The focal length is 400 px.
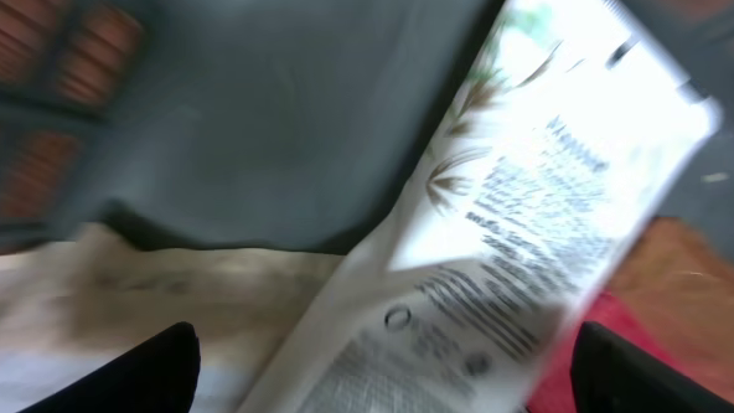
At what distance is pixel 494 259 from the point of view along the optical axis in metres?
0.098

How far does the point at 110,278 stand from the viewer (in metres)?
0.121

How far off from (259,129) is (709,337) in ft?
0.462

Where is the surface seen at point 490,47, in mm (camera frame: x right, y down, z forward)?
(35, -44, 111)

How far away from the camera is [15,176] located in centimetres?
10.8

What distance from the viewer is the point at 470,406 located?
96 mm

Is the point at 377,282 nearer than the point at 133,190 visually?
Yes

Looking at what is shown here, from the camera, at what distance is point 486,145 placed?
10.3cm

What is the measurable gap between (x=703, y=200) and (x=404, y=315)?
0.106 meters

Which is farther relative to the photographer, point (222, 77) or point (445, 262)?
point (222, 77)

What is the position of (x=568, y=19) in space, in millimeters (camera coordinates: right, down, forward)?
(56, -52, 110)

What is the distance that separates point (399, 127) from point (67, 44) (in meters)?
0.091

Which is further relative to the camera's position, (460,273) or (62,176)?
(62,176)

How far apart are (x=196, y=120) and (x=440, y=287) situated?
0.094 meters

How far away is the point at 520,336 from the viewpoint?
0.097 m

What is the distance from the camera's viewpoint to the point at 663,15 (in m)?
0.110

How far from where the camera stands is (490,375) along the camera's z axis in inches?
3.78

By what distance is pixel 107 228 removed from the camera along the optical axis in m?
0.129

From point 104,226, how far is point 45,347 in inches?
1.51

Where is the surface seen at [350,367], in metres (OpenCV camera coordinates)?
(-0.004, 0.037, 0.094)
